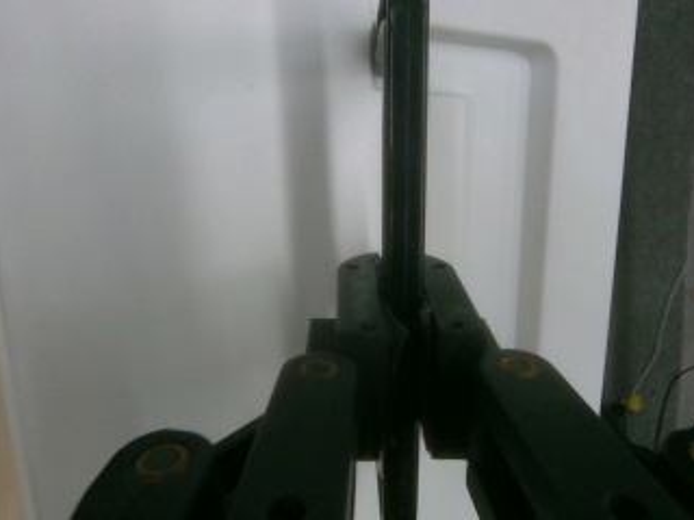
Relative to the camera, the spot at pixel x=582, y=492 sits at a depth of 0.050 m.
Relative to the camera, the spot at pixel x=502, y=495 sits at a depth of 0.066 m.
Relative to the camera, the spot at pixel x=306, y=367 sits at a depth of 0.072 m.
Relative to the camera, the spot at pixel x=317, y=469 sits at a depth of 0.054 m.
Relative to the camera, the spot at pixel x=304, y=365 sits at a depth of 0.073 m.
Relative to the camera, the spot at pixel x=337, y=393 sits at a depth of 0.067 m.
